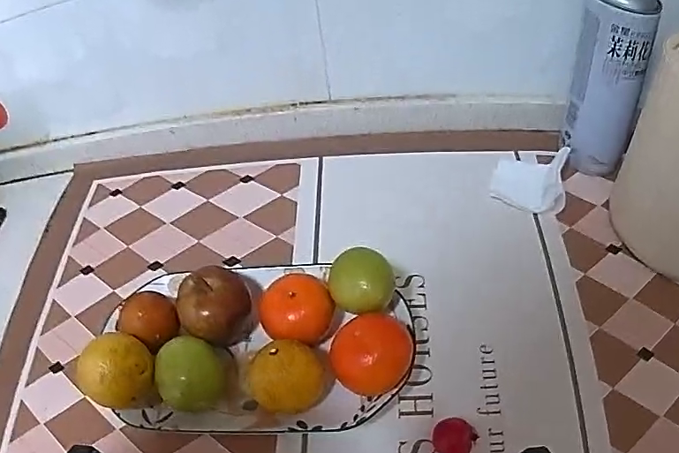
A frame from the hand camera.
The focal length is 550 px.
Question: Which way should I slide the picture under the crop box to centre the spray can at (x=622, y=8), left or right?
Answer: Left.

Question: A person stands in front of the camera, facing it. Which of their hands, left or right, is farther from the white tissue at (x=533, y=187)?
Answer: Right.

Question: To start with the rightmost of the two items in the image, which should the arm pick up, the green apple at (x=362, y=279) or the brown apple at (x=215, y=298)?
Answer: The green apple.

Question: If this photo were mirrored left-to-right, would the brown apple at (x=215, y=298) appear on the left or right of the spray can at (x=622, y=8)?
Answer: Right.

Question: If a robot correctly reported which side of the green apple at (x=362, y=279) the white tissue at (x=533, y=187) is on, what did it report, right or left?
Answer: Right.

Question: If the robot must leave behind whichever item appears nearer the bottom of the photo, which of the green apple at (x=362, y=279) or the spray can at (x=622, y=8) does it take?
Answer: The spray can.

